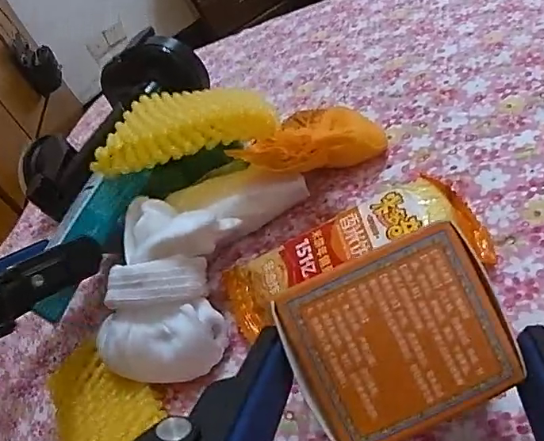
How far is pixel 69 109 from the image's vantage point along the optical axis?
1878 mm

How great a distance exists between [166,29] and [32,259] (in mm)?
2100

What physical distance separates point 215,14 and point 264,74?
5.219 ft

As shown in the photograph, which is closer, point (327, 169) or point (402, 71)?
point (327, 169)

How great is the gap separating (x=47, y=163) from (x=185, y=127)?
18.8cm

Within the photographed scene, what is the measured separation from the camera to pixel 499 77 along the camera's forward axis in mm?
222

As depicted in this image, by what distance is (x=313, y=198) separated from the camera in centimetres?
23.3

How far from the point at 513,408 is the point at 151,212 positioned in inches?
6.30

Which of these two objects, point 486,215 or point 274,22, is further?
point 274,22

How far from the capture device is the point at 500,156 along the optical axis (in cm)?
19.0

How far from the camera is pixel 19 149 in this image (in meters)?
1.22

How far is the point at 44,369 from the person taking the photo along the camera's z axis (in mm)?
270

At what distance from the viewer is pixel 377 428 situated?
3.98 inches

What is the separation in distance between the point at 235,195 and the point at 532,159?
0.13 metres

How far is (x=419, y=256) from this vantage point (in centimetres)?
10.8

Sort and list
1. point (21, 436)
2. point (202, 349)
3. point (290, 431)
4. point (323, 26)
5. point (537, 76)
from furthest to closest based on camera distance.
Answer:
point (323, 26), point (21, 436), point (537, 76), point (202, 349), point (290, 431)

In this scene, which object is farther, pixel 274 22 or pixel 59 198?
pixel 274 22

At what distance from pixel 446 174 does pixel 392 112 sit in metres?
0.06

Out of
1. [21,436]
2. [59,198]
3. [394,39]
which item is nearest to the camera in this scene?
[21,436]

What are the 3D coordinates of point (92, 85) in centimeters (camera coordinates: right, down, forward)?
(-85.6, -59.6, 208.6)

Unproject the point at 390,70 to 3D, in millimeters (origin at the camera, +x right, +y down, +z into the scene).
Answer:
(68, -91, 276)

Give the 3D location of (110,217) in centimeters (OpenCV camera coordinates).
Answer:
(-8.0, -0.1, 23.2)

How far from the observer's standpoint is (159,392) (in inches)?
7.92
